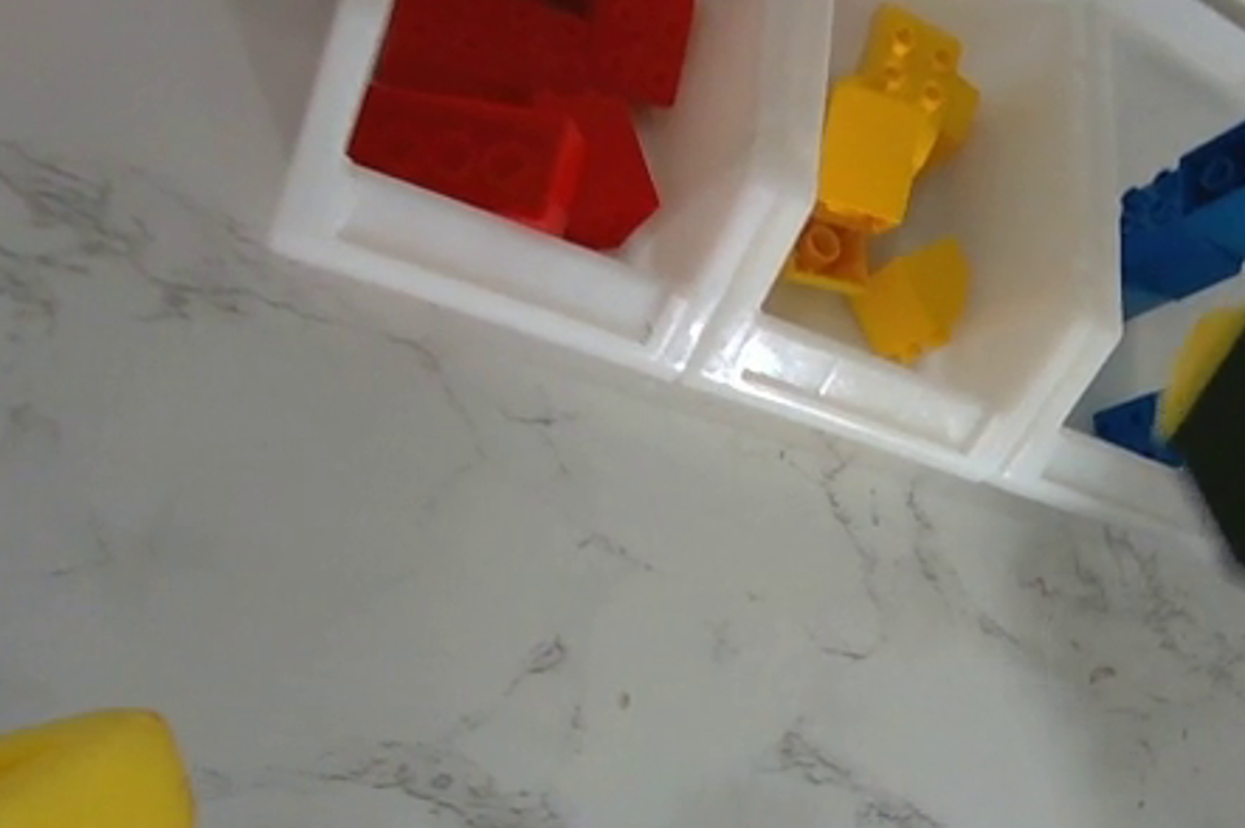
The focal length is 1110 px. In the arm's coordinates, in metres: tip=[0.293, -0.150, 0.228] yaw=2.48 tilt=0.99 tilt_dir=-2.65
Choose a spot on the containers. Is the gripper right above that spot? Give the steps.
Containers: at (677, 325)
Spot straight below the gripper: (280, 809)
Error right in the image ≈ 0.083 m
Error up in the image ≈ 0.136 m
Image right, in the arm's axes = (cos(yaw), sin(yaw)) = (cos(2.48), sin(2.48)) = (-0.789, 0.614)
Image up, in the arm's axes = (-sin(yaw), cos(yaw)) = (-0.614, -0.789)
Move = error right × image right + error up × image up = 0.083 × (-0.789, 0.614) + 0.136 × (-0.614, -0.789) = (-0.149, -0.056) m
Goal = tip + move = (0.293, -0.150) + (-0.149, -0.056) = (0.144, -0.206) m
Distance to move = √((-0.149)² + (-0.056)²) = 0.159 m
Lined up (within 0.02 m)? 0.159 ≥ 0.02, so no
